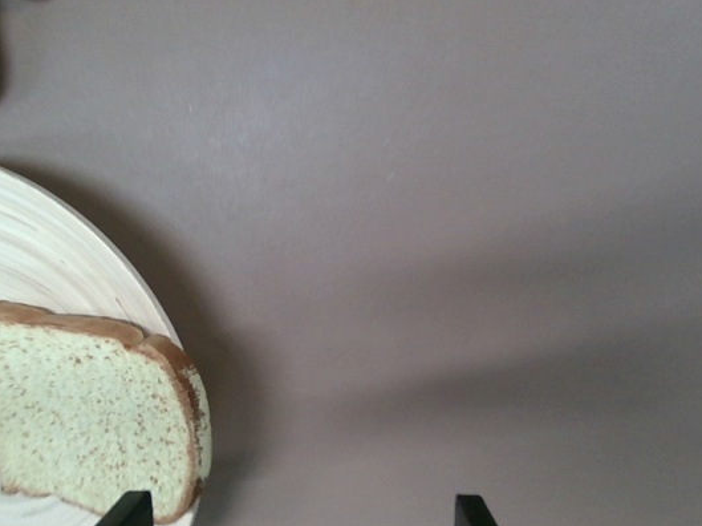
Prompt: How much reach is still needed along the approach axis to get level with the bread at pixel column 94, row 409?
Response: The bread at pixel column 94, row 409: 10.2 cm.

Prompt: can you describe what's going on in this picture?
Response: there's some sliced bread with a brown crust on a pale plate at the left, sitting on a plain greyish surface. most of the surface is empty, with soft shadows across it. two dark gripper tips poke in at the bottom edge.

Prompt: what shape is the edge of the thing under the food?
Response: its visible edge is curved, like part of a circle.

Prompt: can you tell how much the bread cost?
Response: no, i can't tell the price of the bread from a photo.

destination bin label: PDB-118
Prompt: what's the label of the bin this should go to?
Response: it should go to the bin labelled PDB-118.

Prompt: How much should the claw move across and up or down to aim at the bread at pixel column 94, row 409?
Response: Correction is 11.6 cm to the left and 0.1 cm up.

